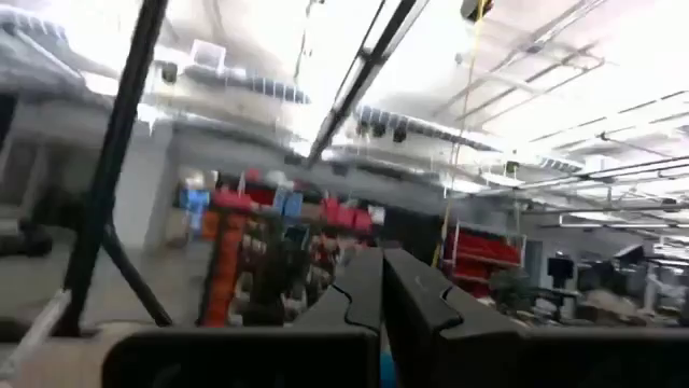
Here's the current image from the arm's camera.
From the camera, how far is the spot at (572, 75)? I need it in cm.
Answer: Around 326.4 cm.
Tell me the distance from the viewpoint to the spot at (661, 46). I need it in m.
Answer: It's 2.806 m away.
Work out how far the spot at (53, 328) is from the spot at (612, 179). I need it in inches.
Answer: Around 226.5 in.
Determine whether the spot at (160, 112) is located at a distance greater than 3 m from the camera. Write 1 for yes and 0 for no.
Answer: 1
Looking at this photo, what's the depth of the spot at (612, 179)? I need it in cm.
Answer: 464.1 cm or so.
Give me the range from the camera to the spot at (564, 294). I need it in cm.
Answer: Estimated at 422.7 cm.
